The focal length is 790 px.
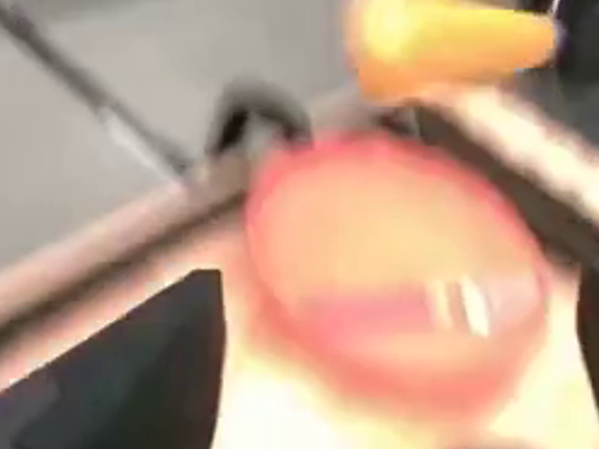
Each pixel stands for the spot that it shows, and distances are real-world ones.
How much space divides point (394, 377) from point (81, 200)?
1474mm

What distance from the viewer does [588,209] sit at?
770 mm

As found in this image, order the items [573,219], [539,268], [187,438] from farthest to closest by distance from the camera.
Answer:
1. [573,219]
2. [539,268]
3. [187,438]

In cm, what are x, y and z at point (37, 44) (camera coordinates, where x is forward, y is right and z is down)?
(232.5, -77.8, -53.6)

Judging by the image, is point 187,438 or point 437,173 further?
point 437,173

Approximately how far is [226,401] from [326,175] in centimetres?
24.0

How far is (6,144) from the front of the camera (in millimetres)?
1975

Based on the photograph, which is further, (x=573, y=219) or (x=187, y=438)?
(x=573, y=219)

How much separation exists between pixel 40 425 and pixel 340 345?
20.58 inches

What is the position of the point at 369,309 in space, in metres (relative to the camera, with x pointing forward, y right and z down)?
(0.620, 0.055, 0.065)

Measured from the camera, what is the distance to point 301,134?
2.339ft

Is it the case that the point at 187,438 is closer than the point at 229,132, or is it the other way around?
the point at 187,438

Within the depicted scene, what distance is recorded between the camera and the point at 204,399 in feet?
0.31

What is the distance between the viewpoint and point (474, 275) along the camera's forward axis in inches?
26.49

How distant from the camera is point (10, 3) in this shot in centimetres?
245.2

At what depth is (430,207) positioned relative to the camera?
0.71 m

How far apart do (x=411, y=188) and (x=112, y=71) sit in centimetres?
177.3

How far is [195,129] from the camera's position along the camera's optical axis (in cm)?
222.2

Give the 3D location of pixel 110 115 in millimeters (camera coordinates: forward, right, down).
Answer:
(2171, -520, -304)

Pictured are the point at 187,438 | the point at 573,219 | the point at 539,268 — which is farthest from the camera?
the point at 573,219

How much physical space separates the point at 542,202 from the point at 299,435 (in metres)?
0.37

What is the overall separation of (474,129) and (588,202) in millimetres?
138

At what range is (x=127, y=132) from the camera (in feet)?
7.01
